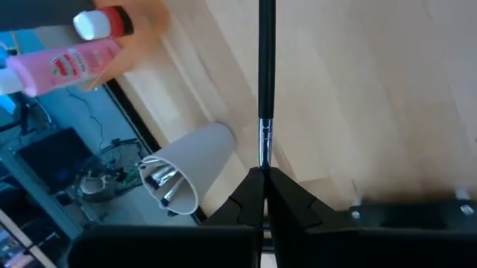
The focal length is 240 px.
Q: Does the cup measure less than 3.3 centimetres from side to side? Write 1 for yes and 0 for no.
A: 0
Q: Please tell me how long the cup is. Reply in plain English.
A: Estimated 12.2 centimetres.
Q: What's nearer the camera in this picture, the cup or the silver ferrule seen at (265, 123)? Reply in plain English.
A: The silver ferrule, I think.
